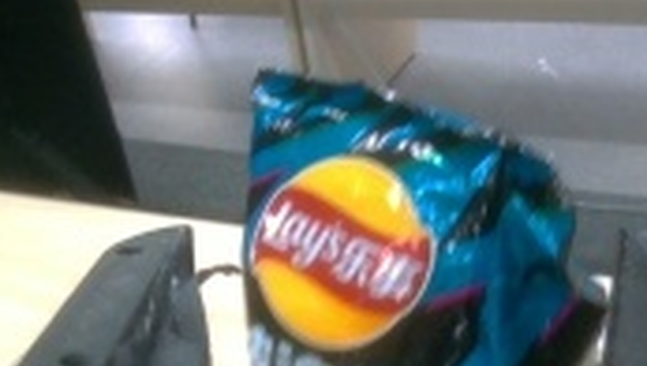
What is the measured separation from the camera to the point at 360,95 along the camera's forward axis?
264 mm

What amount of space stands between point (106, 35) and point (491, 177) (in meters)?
2.75

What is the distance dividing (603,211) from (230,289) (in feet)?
4.07

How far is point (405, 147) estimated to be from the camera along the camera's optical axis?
0.24m

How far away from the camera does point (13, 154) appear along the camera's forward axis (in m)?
1.57

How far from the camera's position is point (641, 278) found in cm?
9.3

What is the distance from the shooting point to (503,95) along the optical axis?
2.05 m

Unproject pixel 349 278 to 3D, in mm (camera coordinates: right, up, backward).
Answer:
(8, -28, -239)

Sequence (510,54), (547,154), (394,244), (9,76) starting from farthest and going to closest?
(510,54) → (547,154) → (9,76) → (394,244)

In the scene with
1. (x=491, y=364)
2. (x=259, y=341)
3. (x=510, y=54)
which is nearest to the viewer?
(x=491, y=364)

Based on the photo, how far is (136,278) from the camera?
88 mm

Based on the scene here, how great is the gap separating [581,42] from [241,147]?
97.5cm

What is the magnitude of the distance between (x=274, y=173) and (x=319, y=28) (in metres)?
1.53

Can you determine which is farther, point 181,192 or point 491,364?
point 181,192

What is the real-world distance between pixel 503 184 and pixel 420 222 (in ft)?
0.10

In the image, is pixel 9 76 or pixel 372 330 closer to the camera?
pixel 372 330

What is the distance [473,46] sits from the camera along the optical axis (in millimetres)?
2310

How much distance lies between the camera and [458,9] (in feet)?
5.33

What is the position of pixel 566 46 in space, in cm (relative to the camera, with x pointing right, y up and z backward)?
(65.8, 36.8, -222.2)

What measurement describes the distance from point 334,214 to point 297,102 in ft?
0.17

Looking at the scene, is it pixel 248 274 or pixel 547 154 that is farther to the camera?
pixel 547 154

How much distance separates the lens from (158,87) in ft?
7.76

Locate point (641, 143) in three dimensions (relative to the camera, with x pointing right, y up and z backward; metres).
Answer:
(0.693, 0.085, -1.774)
